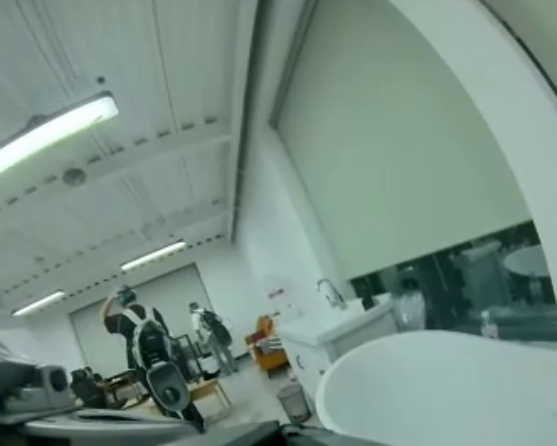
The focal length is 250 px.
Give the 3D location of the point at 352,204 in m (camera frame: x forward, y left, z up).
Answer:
(1.649, -0.475, 0.130)

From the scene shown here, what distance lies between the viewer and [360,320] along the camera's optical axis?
1.157 m

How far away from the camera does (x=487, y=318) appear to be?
0.796 m

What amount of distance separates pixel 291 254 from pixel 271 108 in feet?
4.406

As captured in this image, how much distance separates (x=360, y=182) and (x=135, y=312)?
2098 mm

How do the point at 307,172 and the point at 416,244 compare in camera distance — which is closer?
the point at 416,244

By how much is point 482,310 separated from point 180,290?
4.798 m

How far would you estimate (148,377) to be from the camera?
5.679ft

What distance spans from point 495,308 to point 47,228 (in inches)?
166.29

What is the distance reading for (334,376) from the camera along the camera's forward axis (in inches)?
33.18

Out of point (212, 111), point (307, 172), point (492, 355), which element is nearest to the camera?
point (492, 355)

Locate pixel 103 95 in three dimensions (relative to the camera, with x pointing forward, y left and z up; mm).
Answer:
(1403, 1048, 846)

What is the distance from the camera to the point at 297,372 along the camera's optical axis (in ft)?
5.780

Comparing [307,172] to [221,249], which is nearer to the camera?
[307,172]

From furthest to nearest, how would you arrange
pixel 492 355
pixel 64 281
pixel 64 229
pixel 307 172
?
pixel 64 281
pixel 64 229
pixel 307 172
pixel 492 355

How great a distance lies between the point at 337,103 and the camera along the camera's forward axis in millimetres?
1503

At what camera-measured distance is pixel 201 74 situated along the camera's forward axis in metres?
1.979

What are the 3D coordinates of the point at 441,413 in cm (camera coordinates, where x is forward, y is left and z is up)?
(70.3, -66.2, -70.3)

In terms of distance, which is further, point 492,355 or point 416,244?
point 416,244

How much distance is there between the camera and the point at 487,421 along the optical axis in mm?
570

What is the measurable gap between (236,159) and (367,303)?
220.6 centimetres

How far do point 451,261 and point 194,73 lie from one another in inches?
87.10

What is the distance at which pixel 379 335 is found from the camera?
117.6 cm
